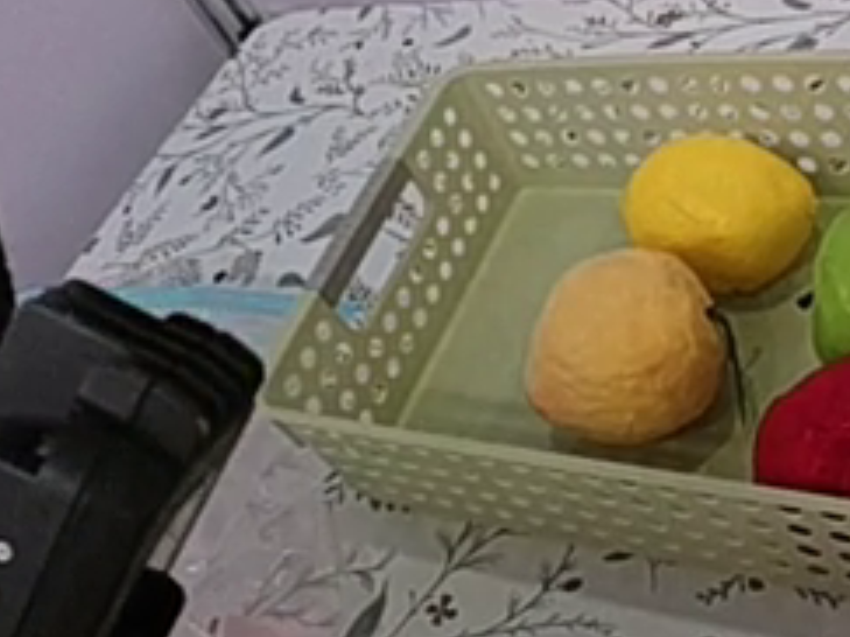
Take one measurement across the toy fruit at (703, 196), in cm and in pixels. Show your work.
Real size ≈ 7.5 cm
Endpoints: (645, 160), (796, 256)
Size in the image = √((796 - 645)² + (256 - 160)²) = 179 px
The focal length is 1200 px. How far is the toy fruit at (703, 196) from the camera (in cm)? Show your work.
Depth = focal length · real size / size in the image = 1200 · 7.5 / 179 = 50.3 cm
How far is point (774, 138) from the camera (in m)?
0.50
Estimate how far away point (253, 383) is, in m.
0.12
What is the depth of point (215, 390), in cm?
11.7
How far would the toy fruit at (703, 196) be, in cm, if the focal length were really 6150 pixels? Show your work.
Depth = focal length · real size / size in the image = 6150 · 7.5 / 179 = 257.7 cm
